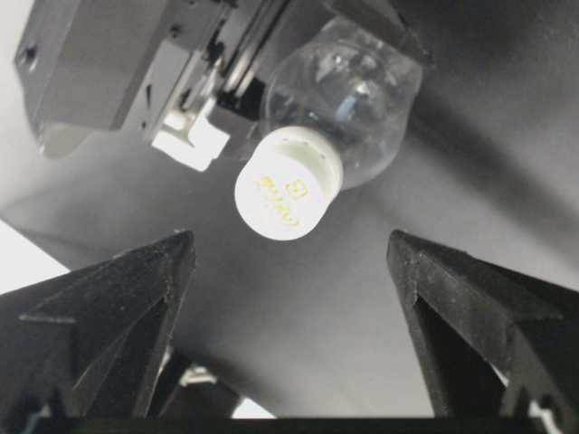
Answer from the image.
Operator: How far is pixel 56,300 located from the cap at 288,185?
A) 17.4 cm B) 6.7 cm C) 10.8 cm D) 4.1 cm
Robot: C)
Operator: Along the optical axis, what's the offset from pixel 277,146 to pixel 498,92?
A) 13.5 cm B) 7.2 cm
Robot: A)
Operator: Estimate depth: the cap at 288,185.
A) 57.3 cm B) 33.3 cm C) 19.4 cm
Robot: C)
Operator: Pixel 276,29 — depth?
A) 27.9 cm B) 116.2 cm C) 56.9 cm
Robot: A)
Operator: Identify whichever of pixel 363,198 and pixel 108,292 lies farther from the camera.
A) pixel 108,292 B) pixel 363,198
Robot: B)
